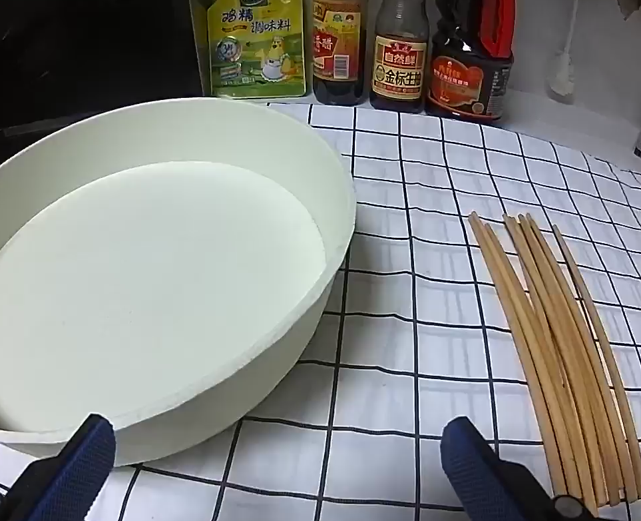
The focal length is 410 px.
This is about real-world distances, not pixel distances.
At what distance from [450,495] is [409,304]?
125 mm

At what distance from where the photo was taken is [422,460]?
0.185 m

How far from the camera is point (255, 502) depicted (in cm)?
16.4

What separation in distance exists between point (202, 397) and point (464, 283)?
0.209 m

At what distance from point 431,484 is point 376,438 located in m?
0.038

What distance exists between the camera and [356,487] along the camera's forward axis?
0.566 feet

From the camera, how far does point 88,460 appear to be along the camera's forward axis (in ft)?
0.256

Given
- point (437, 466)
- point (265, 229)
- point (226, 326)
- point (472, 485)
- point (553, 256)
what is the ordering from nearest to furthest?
point (472, 485) < point (437, 466) < point (226, 326) < point (265, 229) < point (553, 256)

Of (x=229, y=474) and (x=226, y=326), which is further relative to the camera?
(x=226, y=326)

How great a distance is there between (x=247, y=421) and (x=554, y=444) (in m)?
0.176

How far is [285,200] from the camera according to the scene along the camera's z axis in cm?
29.6

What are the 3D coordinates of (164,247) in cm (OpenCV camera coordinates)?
(-10.4, -1.0, 25.9)

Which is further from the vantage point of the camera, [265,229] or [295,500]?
[265,229]

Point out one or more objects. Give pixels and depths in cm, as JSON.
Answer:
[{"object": "cream oval tub", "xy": [120, 284], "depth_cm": 23.4}, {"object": "chopsticks", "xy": [560, 358], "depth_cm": 23.3}]

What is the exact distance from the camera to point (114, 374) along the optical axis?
189 mm

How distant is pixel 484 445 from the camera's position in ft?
0.294

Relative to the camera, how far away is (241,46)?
0.475 metres

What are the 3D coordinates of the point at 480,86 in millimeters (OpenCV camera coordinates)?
(185, -200, 412)
